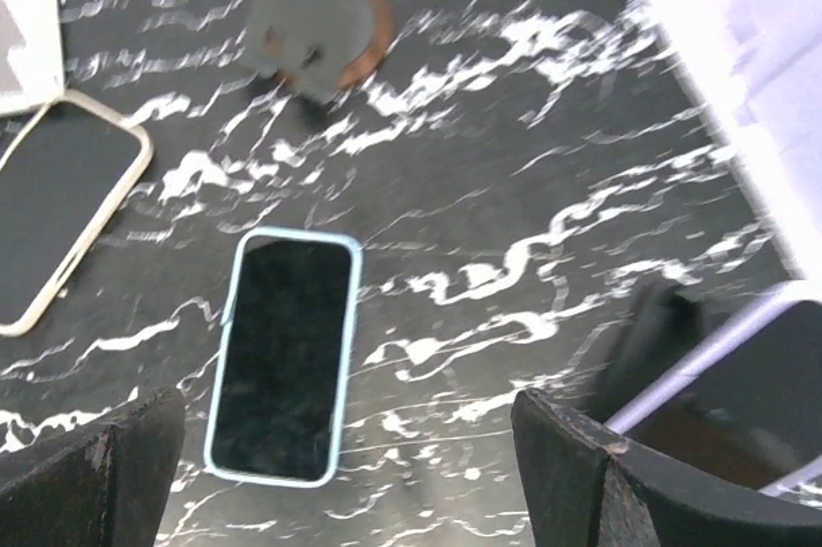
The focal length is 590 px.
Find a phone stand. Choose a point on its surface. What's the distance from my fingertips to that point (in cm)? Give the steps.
Where the fingertips would meet: at (346, 398), depth ≈ 14.9 cm
Phone stand: at (318, 41), depth ≈ 36.6 cm
Ahead = object depth − fingertip depth = 36.6 − 14.9 = 21.7 cm
Right of the fingertips ≈ -2.9 cm
Down from the fingertips ≈ -19.9 cm
Straight-line distance = √(ahead² + right² + down²) = √(21.7² + (-2.9)² + (-19.9)²) = 29.6 cm
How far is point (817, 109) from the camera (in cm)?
35.7
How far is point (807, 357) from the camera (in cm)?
23.1
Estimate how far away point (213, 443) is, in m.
0.34
